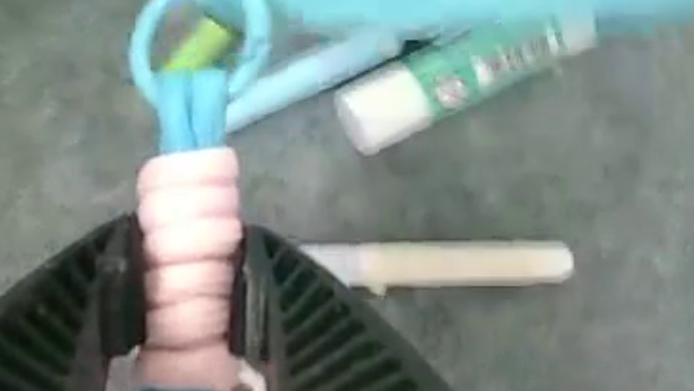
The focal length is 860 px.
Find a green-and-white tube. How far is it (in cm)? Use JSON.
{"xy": [475, 81], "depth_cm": 25.3}
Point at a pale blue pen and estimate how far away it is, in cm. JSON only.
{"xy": [313, 67], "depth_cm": 25.8}
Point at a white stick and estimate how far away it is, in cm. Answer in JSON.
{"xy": [437, 266], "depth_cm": 26.6}
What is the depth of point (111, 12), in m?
0.25
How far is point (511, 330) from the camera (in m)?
0.28
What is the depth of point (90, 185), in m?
0.25
